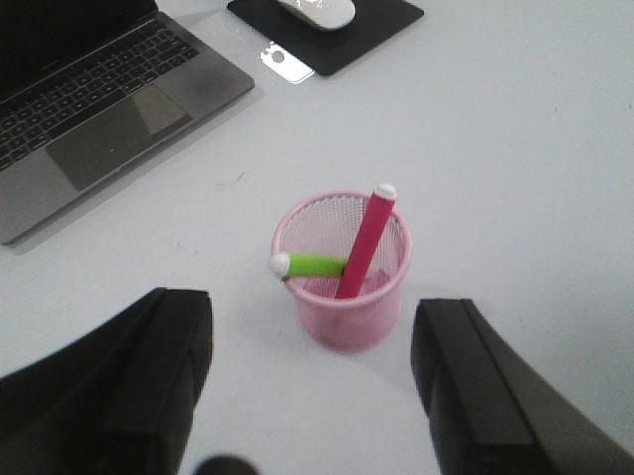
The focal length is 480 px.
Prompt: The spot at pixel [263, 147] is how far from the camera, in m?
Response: approx. 0.498 metres

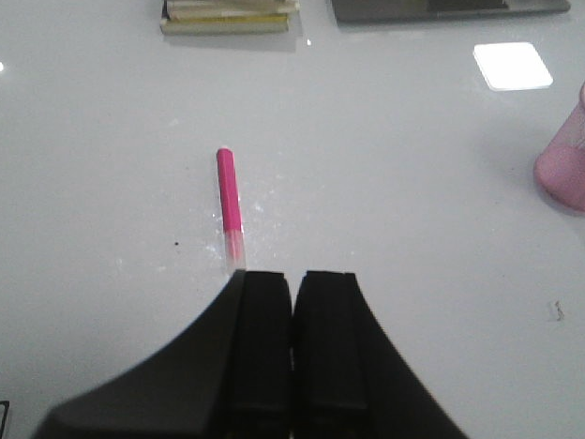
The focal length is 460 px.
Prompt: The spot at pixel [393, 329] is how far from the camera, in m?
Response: approx. 0.359 metres

